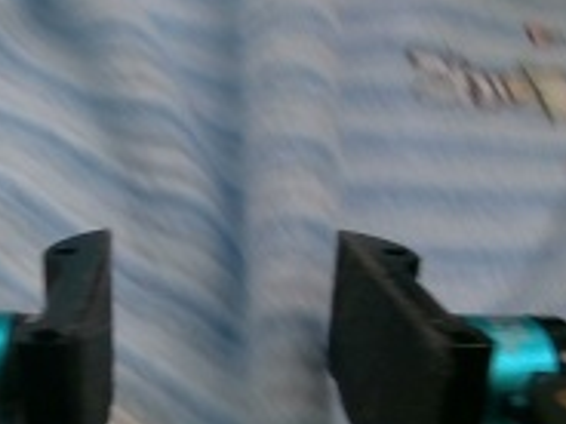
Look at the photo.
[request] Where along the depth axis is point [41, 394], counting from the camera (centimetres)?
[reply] 6.8 centimetres.
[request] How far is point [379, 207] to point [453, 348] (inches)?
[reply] 3.7 inches.
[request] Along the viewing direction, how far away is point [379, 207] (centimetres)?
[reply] 17.0 centimetres.
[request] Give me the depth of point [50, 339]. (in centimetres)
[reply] 6.9 centimetres.
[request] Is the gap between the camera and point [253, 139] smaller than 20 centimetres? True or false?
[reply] True.
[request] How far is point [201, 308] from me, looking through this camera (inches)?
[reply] 5.0 inches.
